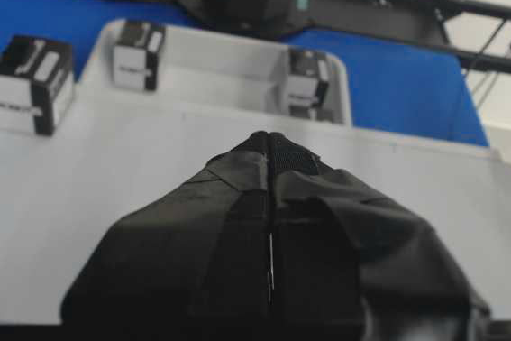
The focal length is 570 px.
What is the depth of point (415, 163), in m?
0.520
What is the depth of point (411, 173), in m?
0.510
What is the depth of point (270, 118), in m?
0.524
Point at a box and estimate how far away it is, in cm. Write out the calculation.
Location: (37, 66)
Edges: (37, 37), (37, 133)
Apparent span = 133 - 37 = 96 px
Physical span ≈ 7.8 cm
Depth = focal length × physical span / apparent span = 570 × 7.8 / 96 = 46.3 cm
